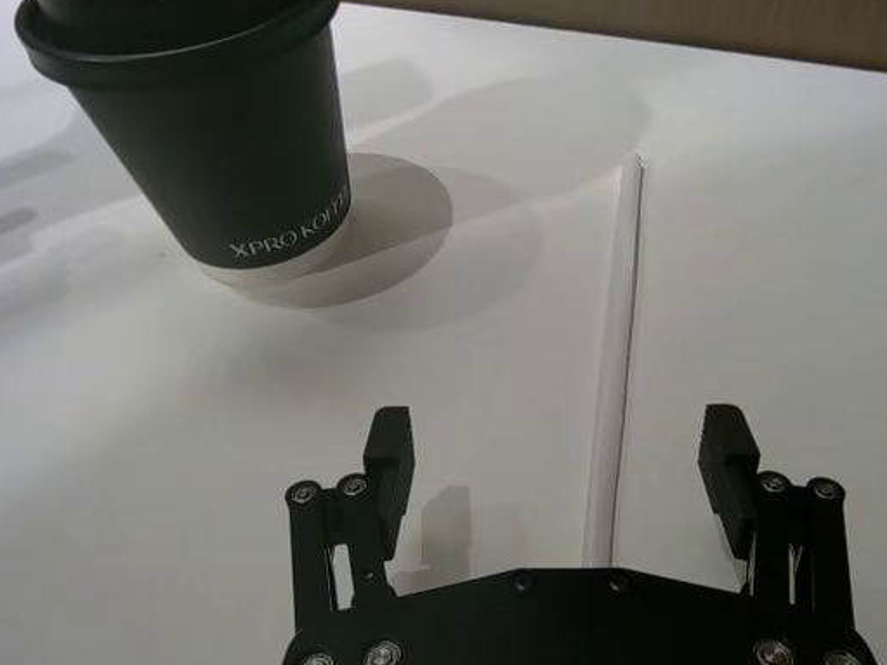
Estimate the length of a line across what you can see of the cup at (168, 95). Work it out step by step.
Physical size ≈ 7.3 cm
Endpoints: (77, 100), (337, 86)
Size in pixels = sqrt((337 - 77)^2 + (100 - 86)^2) = 260 px
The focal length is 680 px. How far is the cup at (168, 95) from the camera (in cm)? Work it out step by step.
Distance from the camera = focal length * physical size / size in pixels = 680 * 7.3 / 260 = 19.1 cm
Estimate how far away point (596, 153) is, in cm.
29.9
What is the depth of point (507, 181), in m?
0.288
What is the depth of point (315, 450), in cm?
20.4
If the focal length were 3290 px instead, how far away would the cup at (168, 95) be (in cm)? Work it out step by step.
Distance from the camera = focal length * physical size / size in pixels = 3290 * 7.3 / 260 = 92.4 cm
